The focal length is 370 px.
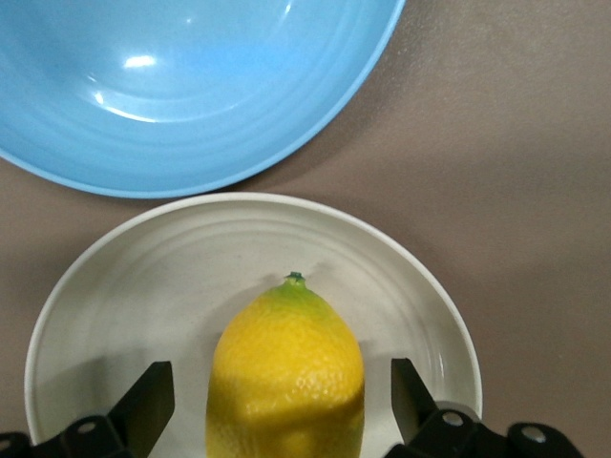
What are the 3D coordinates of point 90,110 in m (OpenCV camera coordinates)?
(-0.085, -0.047, 0.142)

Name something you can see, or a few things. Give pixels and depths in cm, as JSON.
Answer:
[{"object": "yellow lemon", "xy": [286, 377], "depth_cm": 11.9}]

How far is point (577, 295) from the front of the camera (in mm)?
171

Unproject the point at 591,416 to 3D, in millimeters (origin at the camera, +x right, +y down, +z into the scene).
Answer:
(140, 92, 181)

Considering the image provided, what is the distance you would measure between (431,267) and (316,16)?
0.114 meters

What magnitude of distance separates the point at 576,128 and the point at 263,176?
0.134 meters

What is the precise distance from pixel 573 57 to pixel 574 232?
0.074 metres

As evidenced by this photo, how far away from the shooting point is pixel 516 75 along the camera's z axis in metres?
0.152

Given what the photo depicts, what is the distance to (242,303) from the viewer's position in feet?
0.522

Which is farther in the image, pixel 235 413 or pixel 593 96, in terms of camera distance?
pixel 593 96

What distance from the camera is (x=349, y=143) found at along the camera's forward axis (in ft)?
0.517

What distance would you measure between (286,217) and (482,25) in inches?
4.38

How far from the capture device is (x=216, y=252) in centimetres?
15.1

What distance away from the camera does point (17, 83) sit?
0.137 metres

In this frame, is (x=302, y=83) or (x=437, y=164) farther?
(x=437, y=164)

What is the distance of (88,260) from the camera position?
140 mm

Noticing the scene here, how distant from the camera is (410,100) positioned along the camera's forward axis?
155 millimetres

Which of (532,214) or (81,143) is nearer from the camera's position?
(81,143)
